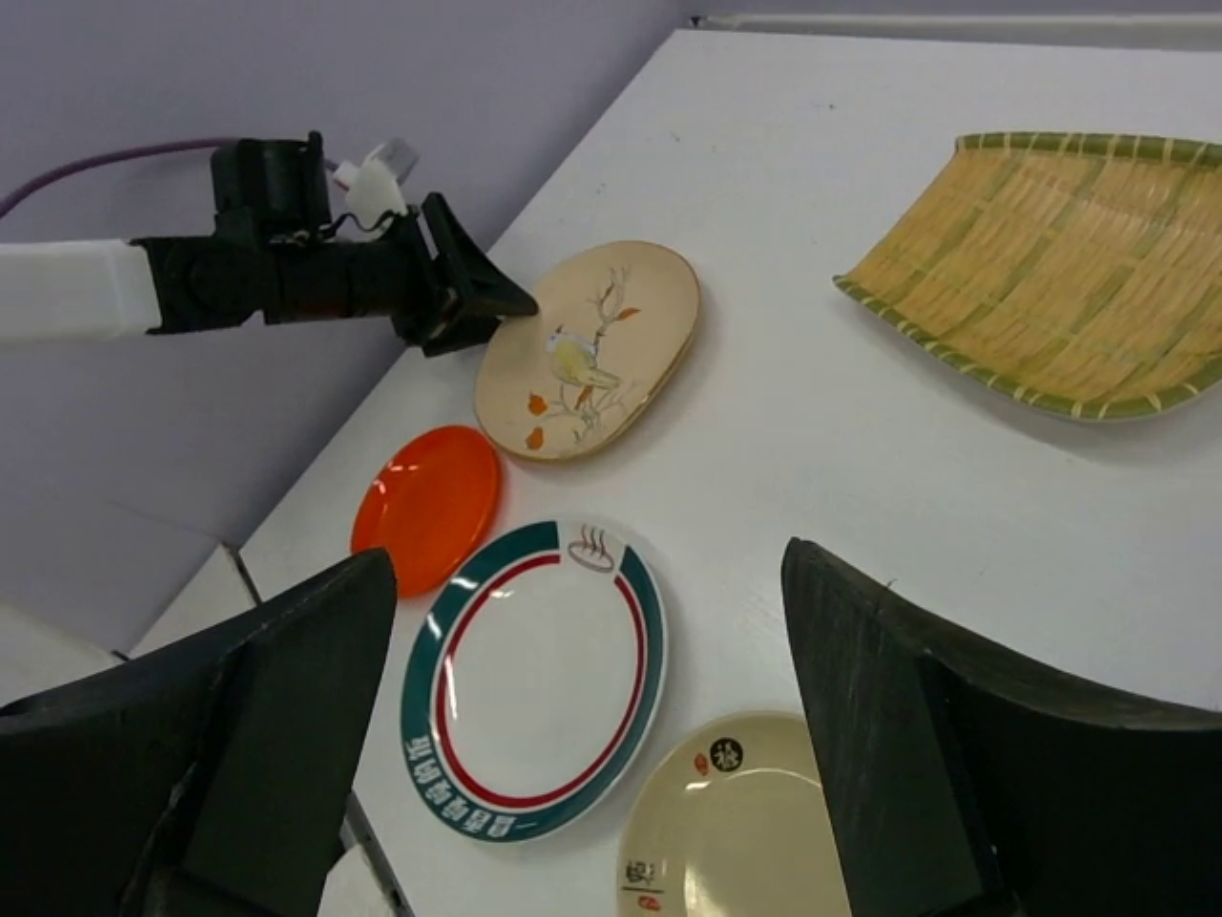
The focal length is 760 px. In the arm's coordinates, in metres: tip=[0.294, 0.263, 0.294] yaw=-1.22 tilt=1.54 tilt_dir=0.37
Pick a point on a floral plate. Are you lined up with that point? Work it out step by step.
Floral plate: pixel (594, 356)
Spot straight below the gripper: (906, 823)
Gap right in the image ≈ -0.151 m
Gap up in the image ≈ 0.348 m
Image right, in the arm's axes = (cos(yaw), sin(yaw)) = (cos(-1.22), sin(-1.22)) = (0.344, -0.939)
Image up, in the arm's axes = (-sin(yaw), cos(yaw)) = (0.939, 0.344)
Move = gap right × image right + gap up × image up = -0.151 × (0.344, -0.939) + 0.348 × (0.939, 0.344) = (0.275, 0.262) m
Goal = tip + move = (0.294, 0.263) + (0.275, 0.262) = (0.569, 0.525) m
Length of the move = √(0.275² + 0.262²) = 0.380 m
Lined up (within 0.02 m)? 0.380 ≥ 0.02, so no
